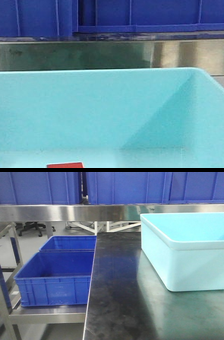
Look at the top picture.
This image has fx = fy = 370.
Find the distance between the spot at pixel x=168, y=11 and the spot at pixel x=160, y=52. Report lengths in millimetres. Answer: 198 millimetres
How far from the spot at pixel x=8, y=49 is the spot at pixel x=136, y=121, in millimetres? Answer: 242 millimetres
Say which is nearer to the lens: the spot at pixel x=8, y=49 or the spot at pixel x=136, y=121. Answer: the spot at pixel x=136, y=121
